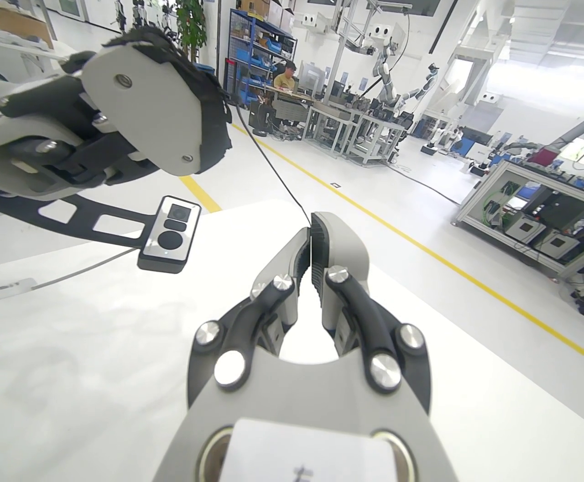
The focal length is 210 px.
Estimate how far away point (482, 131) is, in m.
5.342
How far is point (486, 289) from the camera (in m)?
1.785
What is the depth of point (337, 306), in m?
0.084
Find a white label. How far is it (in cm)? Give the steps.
Location: (264, 451)
Edge pixels: (227, 450), (391, 450)
Size in pixels = 391 − 227 = 164 px
Real size ≈ 3.5 cm
Distance = focal length × real size ÷ size in pixels = 210 × 3.5 ÷ 164 = 4.5 cm
